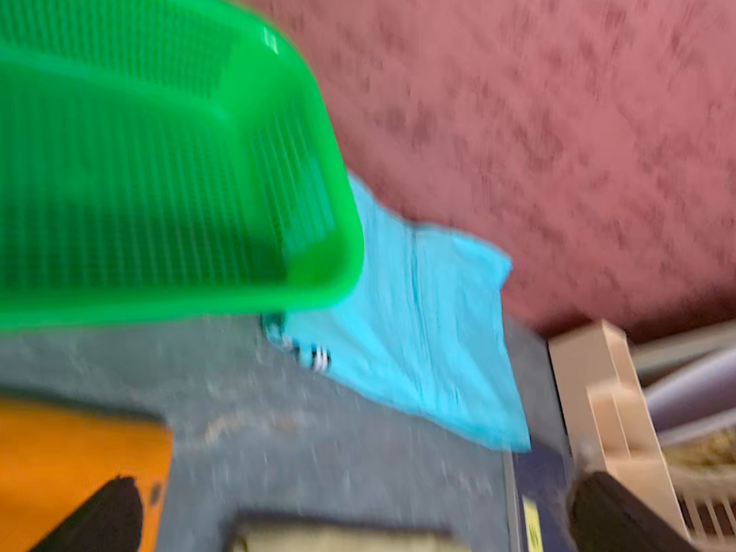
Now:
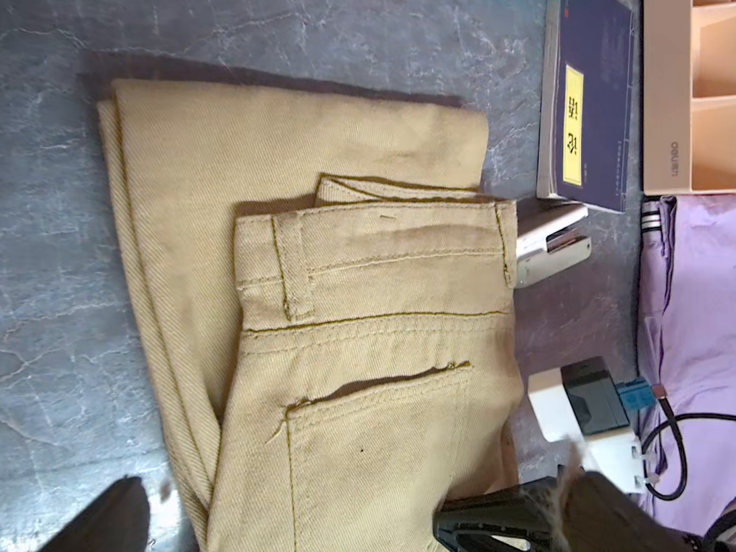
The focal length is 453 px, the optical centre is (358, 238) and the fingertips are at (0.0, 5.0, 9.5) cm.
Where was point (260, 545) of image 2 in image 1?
out of view
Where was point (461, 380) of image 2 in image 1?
out of view
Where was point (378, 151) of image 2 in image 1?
out of view
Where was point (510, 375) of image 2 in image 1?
out of view
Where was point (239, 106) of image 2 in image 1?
[311, 548]
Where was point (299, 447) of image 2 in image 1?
out of view
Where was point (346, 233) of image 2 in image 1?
out of view
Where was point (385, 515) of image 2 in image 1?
out of view
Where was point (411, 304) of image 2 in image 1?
out of view
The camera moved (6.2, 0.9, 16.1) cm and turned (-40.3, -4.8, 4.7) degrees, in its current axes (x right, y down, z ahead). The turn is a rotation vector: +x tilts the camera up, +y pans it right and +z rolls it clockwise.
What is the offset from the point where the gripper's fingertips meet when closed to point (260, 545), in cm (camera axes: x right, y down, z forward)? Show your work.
Same point in image 1: out of view, so can't triangulate
Depth ≈ 22.3 cm
Right of the camera ≈ -4.9 cm
Down from the camera ≈ 14.2 cm
Offset = (right, down, depth) − fingertips = (-4.9, 14.2, 22.3) − (0.0, 5.0, 9.5) = (-4.9, 9.2, 12.8) cm
Would the fingertips close on that exact spot? no
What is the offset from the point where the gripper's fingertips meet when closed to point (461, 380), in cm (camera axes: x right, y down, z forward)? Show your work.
Same point in image 1: out of view, so can't triangulate
Depth ≈ 29.0 cm
Right of the camera ≈ 6.6 cm
Down from the camera ≈ 8.5 cm
Offset = (right, down, depth) − fingertips = (6.6, 8.5, 29.0) − (0.0, 5.0, 9.5) = (6.6, 3.5, 19.5) cm
Would the fingertips close on that exact spot? no
